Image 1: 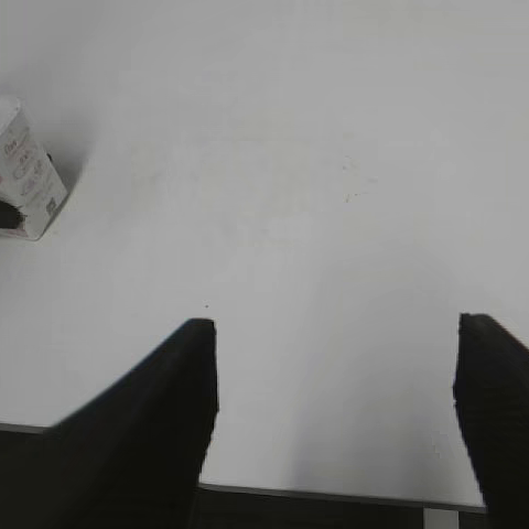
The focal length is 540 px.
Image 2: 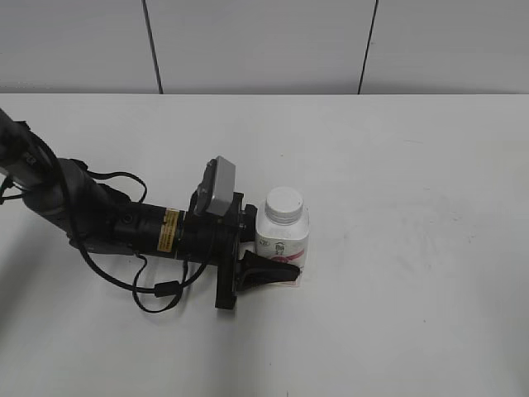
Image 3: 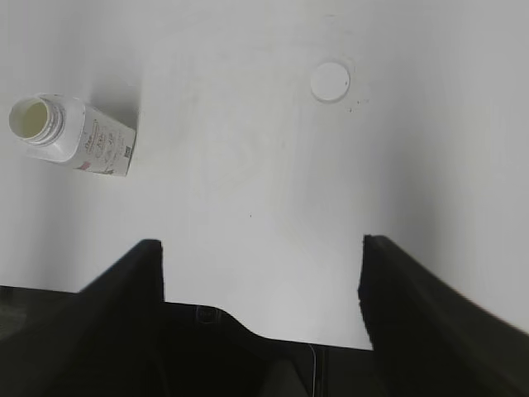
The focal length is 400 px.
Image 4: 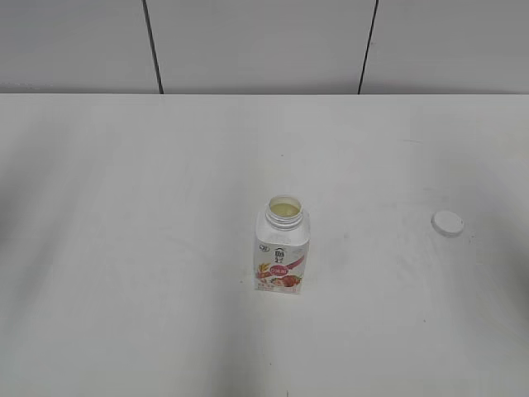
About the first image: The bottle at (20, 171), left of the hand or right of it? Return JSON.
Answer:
{"result": "left"}
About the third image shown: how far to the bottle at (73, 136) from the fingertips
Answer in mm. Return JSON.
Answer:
{"result_mm": 282}
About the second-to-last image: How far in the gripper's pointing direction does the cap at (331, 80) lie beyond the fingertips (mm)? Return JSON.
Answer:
{"result_mm": 314}
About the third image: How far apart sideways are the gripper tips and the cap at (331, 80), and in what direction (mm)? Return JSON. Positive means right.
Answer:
{"right_mm": 75}
